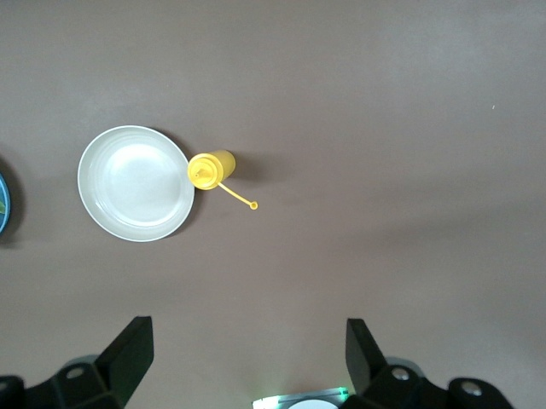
Find the distance between point column 211, row 126 and point column 153, row 325. [mm]
399
What distance separates point column 211, row 126 from the camera? [mm]
556
So which is further, point column 399, row 13 or point column 153, row 325?
point column 153, row 325
From the camera, how far is point column 286, row 28? [mm]
519
Answer this for the image: point column 325, row 74 closer to the camera than point column 219, row 369?
yep
From the camera, how far is point column 502, row 169? [mm]
558
